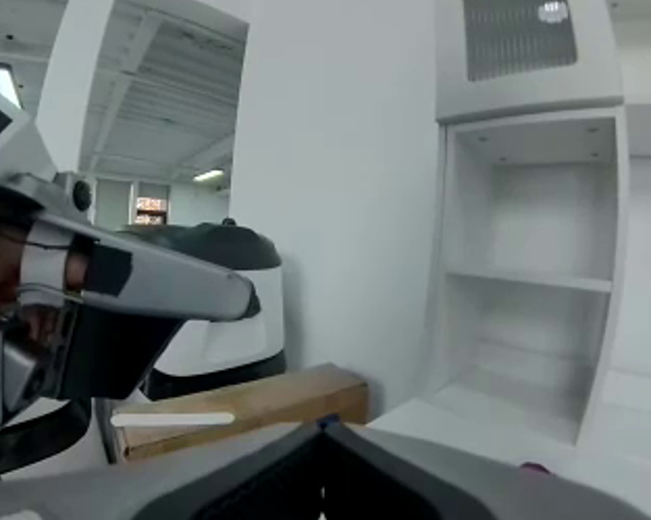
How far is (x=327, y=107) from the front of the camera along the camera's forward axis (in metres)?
1.073

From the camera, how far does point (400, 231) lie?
2.765ft

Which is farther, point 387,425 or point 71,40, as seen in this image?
point 71,40

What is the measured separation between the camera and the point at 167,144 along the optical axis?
4340 millimetres

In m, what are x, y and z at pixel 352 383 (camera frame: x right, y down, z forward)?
(0.071, 0.328, 0.797)

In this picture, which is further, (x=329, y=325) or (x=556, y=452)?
(x=329, y=325)

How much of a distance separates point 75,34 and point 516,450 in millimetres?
2019

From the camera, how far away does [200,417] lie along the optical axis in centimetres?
56.1

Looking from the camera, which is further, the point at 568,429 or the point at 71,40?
the point at 71,40

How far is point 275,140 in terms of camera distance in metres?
1.314

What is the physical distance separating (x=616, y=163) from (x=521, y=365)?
0.444m

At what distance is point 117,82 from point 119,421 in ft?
9.827

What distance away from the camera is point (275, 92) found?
4.382 ft

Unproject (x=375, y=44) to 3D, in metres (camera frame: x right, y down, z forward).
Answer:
(0.160, -0.702, 0.905)

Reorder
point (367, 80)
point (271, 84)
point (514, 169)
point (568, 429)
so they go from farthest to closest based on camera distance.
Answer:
point (271, 84)
point (367, 80)
point (514, 169)
point (568, 429)

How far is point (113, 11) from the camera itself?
1532 millimetres

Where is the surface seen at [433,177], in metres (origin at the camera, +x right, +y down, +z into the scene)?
(0.277, -0.212, 0.770)

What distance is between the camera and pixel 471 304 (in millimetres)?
599

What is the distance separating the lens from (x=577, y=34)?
323 mm

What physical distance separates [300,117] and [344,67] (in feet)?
0.875

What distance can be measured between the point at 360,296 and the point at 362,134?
1.662 ft

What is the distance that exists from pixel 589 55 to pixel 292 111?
1.099 m

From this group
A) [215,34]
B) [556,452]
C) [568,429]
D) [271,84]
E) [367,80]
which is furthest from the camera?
[215,34]
